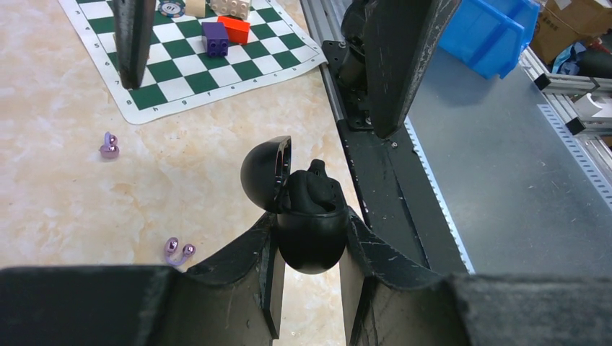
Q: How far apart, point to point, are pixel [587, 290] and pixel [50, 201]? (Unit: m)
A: 0.404 m.
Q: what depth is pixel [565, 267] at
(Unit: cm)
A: 44.5 cm.
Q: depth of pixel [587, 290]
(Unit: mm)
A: 35 mm.
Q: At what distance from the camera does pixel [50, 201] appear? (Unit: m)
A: 0.311 m.
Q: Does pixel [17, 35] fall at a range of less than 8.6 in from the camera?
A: Nope.
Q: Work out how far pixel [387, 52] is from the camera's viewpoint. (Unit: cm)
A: 12.6 cm.
